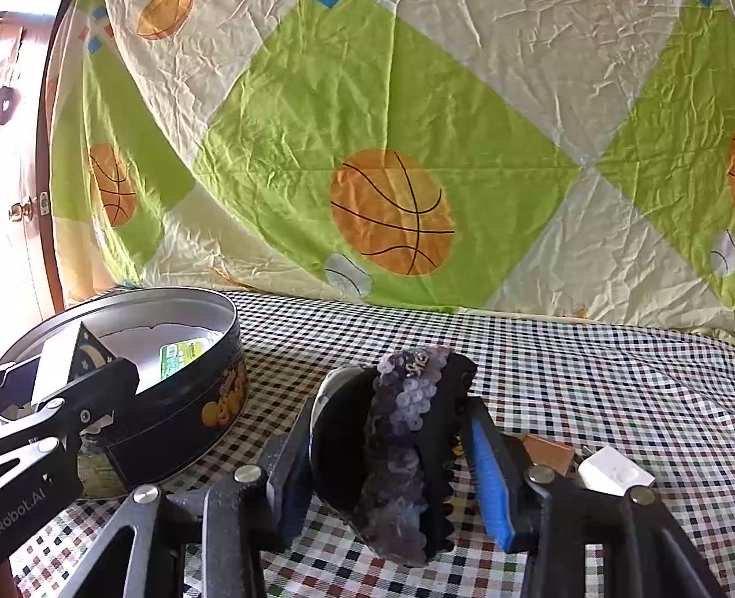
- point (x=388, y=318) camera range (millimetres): 448
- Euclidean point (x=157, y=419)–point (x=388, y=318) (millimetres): 311
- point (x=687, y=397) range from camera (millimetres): 243
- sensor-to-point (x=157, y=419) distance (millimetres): 184
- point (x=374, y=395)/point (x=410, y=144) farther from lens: point (x=410, y=144)
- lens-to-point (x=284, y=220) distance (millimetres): 469
